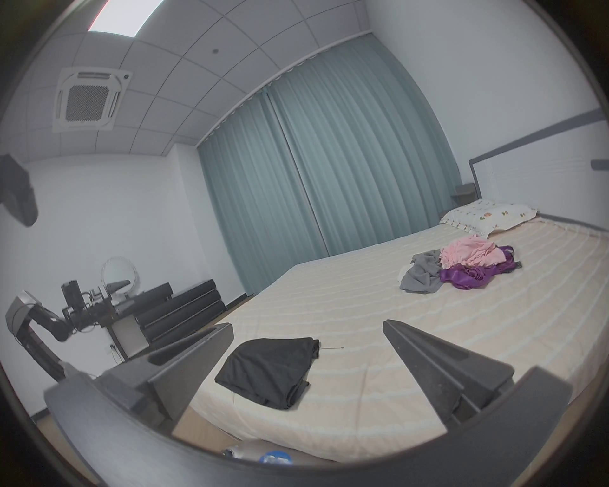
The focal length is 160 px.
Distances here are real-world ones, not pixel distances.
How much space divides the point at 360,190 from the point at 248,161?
1.57 meters

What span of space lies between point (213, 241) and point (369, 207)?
7.584ft

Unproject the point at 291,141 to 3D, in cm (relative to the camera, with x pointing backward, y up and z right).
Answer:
(-181.5, 124.6, -14.6)

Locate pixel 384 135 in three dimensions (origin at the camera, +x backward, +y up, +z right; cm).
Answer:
(-142.7, 113.9, 84.2)

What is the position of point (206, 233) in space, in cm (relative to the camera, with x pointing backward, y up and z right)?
(-234.7, 16.9, -153.5)

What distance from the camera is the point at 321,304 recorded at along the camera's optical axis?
72.6 cm

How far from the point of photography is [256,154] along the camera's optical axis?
6.688 feet

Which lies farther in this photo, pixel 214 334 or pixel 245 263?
pixel 245 263

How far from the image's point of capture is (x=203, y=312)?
2003mm

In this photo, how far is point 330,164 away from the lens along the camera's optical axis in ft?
5.63

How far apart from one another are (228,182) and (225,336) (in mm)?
2718

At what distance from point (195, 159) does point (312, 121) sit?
2171 millimetres

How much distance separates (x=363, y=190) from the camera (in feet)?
5.43

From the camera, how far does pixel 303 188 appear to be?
6.255ft

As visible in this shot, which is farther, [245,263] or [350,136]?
[245,263]

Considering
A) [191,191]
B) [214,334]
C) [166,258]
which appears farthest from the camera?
[191,191]

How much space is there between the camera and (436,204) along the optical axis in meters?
1.40

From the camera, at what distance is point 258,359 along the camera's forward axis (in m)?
0.45

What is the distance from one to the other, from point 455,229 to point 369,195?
0.94 metres

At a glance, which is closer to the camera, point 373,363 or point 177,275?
point 373,363

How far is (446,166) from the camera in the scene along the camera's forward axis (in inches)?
49.90

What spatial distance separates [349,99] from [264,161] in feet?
4.28

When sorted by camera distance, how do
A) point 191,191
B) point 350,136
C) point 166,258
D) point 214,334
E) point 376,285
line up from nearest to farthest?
point 214,334 → point 376,285 → point 350,136 → point 166,258 → point 191,191
